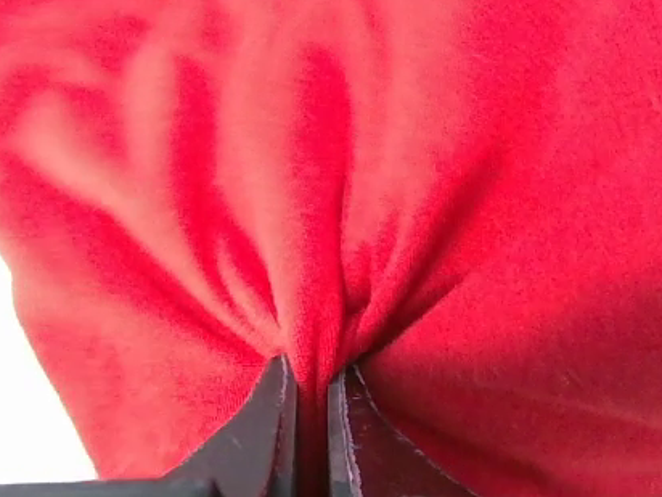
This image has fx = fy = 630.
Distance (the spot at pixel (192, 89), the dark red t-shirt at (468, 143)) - 7.4 cm.
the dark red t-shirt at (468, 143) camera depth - 13.8 cm.
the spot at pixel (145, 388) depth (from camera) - 15.5 cm.
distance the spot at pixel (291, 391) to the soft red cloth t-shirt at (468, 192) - 5.7 cm.
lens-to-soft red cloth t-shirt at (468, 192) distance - 13.8 cm.
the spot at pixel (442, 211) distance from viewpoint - 13.7 cm.
